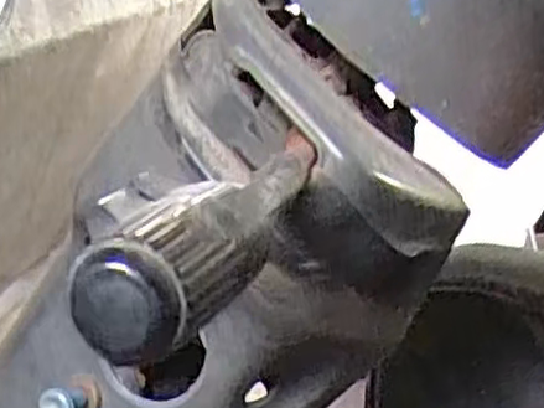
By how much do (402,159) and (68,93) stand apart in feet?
0.84

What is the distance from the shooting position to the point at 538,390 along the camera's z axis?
463 mm

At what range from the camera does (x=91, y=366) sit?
0.924 ft

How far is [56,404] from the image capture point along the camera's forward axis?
10.55 inches

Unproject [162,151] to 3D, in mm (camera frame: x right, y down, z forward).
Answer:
(-31, -15, 249)

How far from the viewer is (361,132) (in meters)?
0.25

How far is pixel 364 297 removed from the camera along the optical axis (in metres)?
0.26

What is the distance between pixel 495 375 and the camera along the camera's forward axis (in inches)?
18.30

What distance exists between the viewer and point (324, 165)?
229 mm

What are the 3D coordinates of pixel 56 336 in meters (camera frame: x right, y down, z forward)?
(-0.074, 0.045, 0.290)

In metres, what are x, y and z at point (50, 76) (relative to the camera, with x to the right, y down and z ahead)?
(-0.109, -0.062, 0.425)

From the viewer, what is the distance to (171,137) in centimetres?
24.9

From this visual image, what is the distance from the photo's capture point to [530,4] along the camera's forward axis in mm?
243
